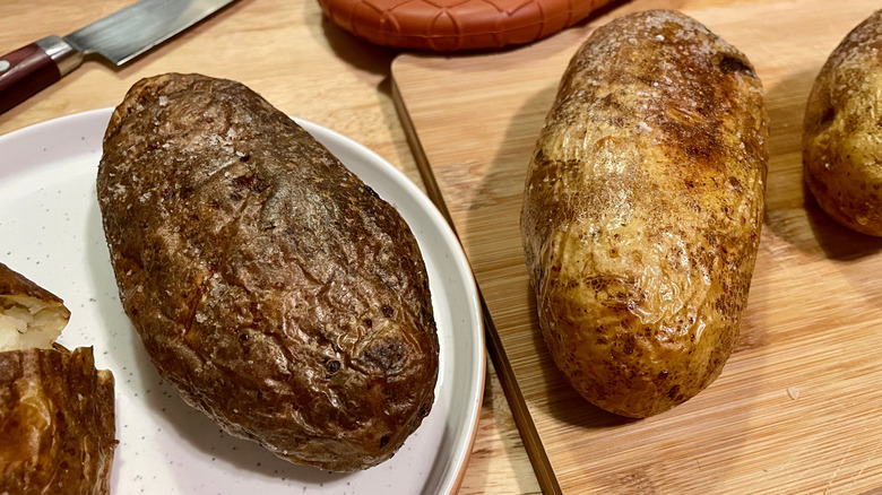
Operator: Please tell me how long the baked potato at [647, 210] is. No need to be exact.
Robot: I make the baked potato at [647, 210] about 123 mm.
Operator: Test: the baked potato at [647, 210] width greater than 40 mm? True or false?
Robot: true
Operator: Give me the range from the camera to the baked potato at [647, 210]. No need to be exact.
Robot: The depth is 272 mm.
